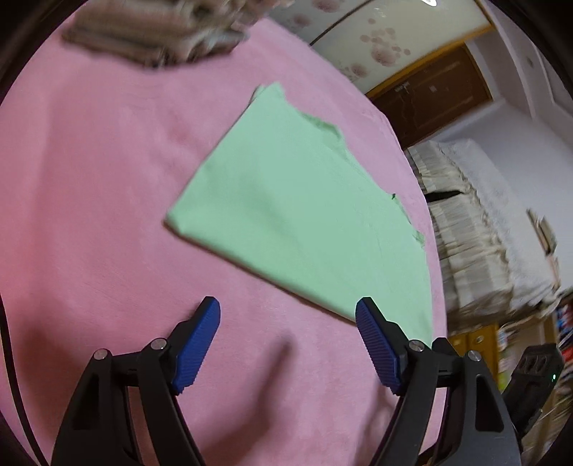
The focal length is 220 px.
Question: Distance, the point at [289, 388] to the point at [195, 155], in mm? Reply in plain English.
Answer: The point at [289, 388] and the point at [195, 155] sit about 186 millimetres from each other.

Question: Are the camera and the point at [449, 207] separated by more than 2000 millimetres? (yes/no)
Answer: No

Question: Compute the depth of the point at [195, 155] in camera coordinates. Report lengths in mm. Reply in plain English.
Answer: The point at [195, 155] is at a depth of 153 millimetres.

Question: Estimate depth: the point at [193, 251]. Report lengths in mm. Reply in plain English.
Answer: The point at [193, 251] lies at roughly 127 millimetres from the camera.

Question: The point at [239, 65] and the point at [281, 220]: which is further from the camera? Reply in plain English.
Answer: Between the point at [239, 65] and the point at [281, 220], the greater distance from the camera belongs to the point at [239, 65].

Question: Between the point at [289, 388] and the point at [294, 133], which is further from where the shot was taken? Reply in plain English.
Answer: When the point at [294, 133] and the point at [289, 388] are compared by camera distance, the farther is the point at [294, 133].

